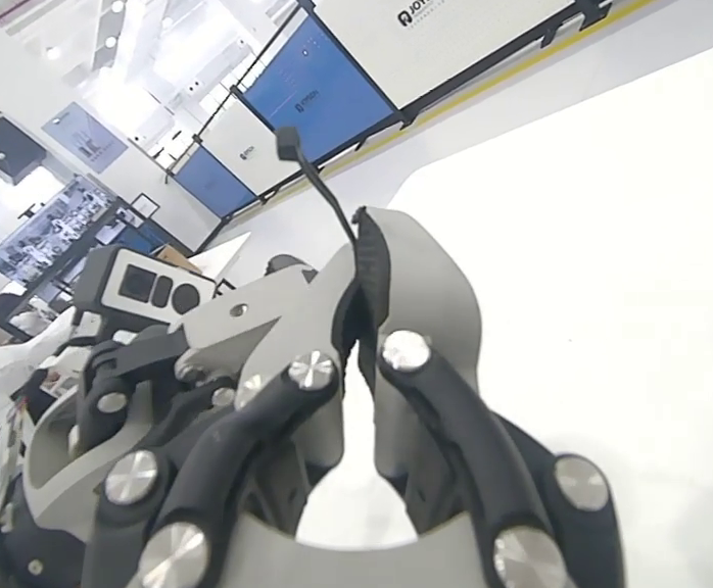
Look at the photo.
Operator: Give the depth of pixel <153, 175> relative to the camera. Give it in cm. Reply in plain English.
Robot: In this image, the depth of pixel <153, 175> is roughly 435.5 cm.
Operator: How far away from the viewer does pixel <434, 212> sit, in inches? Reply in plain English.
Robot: Pixel <434, 212> appears at a camera distance of 21.8 in.
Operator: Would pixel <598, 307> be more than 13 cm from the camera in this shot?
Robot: yes
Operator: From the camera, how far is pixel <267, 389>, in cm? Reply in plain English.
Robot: From the viewpoint of this photo, pixel <267, 389> is 8.9 cm away.
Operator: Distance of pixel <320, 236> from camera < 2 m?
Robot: no
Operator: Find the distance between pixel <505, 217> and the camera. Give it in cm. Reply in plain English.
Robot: The range from the camera to pixel <505, 217> is 43.5 cm.
